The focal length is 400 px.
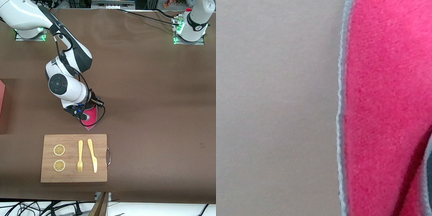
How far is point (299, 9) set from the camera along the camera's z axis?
247 millimetres

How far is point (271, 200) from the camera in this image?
12.40 inches

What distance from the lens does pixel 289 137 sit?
0.286m

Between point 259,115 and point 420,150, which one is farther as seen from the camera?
point 259,115

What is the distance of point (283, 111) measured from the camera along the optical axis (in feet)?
0.916

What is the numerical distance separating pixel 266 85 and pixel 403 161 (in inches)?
4.68

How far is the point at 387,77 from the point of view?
0.714 feet

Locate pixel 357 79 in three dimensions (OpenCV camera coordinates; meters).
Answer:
(0.019, -0.016, 0.220)

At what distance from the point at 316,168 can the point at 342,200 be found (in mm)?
124

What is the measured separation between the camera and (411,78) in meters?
0.216

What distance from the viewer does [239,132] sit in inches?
11.74

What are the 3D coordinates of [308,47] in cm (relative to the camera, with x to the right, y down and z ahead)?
(-0.9, -3.8, 25.5)

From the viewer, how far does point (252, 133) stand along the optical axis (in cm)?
29.5

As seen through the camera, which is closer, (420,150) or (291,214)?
(420,150)

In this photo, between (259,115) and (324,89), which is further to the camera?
(259,115)

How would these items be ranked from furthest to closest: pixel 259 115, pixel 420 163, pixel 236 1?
pixel 259 115 > pixel 236 1 > pixel 420 163

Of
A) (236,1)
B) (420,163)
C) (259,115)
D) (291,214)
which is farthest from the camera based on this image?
(291,214)

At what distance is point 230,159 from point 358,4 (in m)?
0.159

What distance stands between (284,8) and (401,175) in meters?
0.126

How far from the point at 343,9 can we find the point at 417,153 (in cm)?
9.5

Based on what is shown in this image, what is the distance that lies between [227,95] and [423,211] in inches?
6.57

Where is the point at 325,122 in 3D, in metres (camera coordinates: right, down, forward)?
(0.001, 0.010, 0.272)

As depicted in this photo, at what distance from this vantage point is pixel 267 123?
0.287 meters
